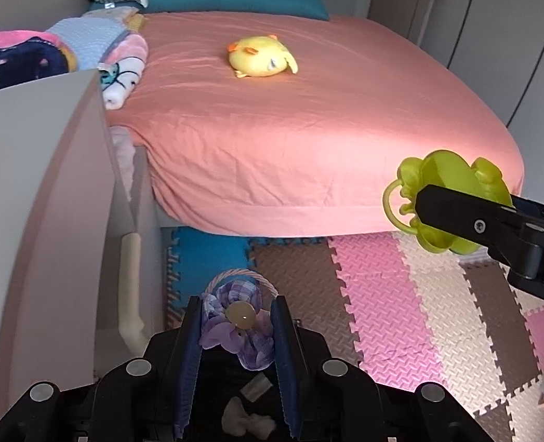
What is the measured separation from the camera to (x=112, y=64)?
0.76 m

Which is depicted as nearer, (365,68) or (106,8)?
(365,68)

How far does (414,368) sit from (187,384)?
1.00 meters

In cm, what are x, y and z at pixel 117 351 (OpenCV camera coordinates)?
(-27.3, 23.3, 49.1)

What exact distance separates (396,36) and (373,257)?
5.013 feet

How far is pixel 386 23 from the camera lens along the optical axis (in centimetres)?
253.7

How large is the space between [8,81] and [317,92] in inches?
32.33

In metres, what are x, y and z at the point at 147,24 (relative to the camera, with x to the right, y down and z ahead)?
(-0.584, -0.985, 1.278)

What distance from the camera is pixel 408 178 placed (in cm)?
14.8

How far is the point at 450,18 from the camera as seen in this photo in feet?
6.04

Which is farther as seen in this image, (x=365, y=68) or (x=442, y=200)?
(x=365, y=68)

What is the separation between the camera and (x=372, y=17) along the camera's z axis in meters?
2.76

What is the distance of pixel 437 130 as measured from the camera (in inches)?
36.17

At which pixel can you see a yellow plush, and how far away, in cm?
(262, 56), 89.1 cm

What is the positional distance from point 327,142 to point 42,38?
28.86 inches

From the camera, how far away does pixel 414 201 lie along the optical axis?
14.5 cm

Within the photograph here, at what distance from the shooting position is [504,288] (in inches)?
44.26

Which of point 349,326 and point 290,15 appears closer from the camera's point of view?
point 349,326

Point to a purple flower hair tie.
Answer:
(238, 329)

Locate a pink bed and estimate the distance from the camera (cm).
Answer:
(316, 123), 81.8 cm

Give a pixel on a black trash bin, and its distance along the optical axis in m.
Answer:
(238, 440), 0.649 m
